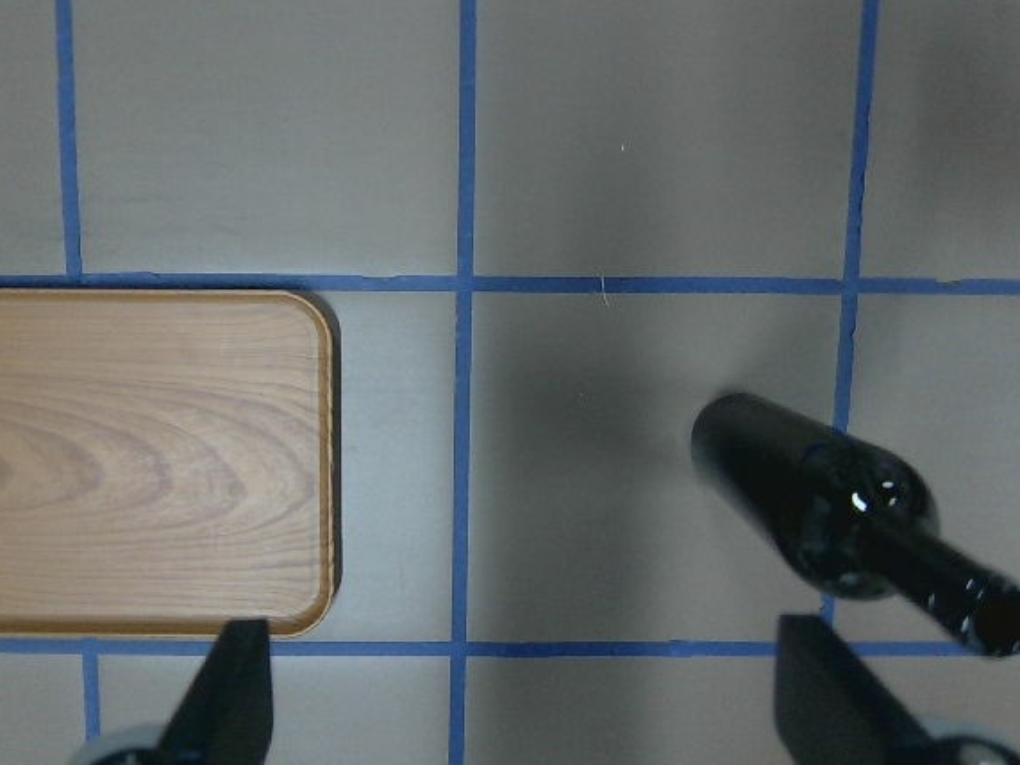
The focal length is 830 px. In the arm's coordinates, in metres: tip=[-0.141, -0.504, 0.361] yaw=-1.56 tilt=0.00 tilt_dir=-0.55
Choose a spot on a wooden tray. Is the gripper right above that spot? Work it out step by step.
Wooden tray: pixel (104, 462)
Where the gripper would land: (472, 368)
Offset right in the picture ≈ -0.236 m
Offset up in the picture ≈ -0.057 m
Picture right, in the arm's axes = (cos(yaw), sin(yaw)) = (cos(-1.56), sin(-1.56)) = (0.011, -1.000)
Picture up, in the arm's axes = (-sin(yaw), cos(yaw)) = (1.000, 0.011)
Move = offset right * picture right + offset up * picture up = -0.236 * (0.011, -1.000) + (-0.057) * (1.000, 0.011) = (-0.060, 0.235) m
New position = tip + move = (-0.141, -0.504) + (-0.060, 0.235) = (-0.201, -0.269) m
Length of the move = sqrt((-0.060)^2 + 0.235^2) = 0.243 m
Lined up (within 0.02 m)? 0.243 >= 0.02, so no
